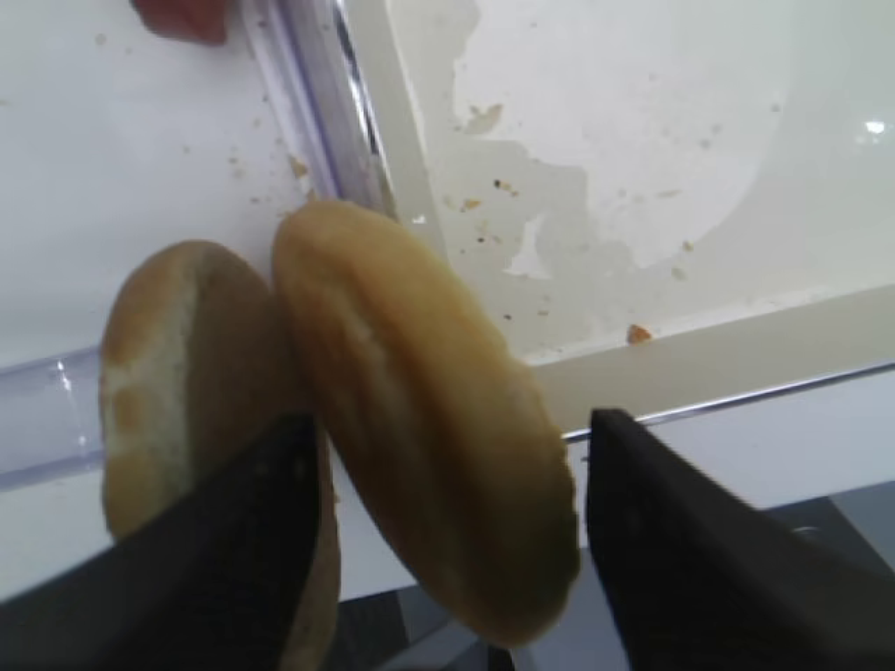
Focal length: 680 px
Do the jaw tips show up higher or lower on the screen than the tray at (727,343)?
In the picture, the jaw tips appear lower than the tray at (727,343).
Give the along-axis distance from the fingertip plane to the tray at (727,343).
Looks like 6.8 cm.
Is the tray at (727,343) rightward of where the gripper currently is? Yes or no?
Yes
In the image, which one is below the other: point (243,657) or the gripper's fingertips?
In the image, point (243,657) is below the gripper's fingertips.
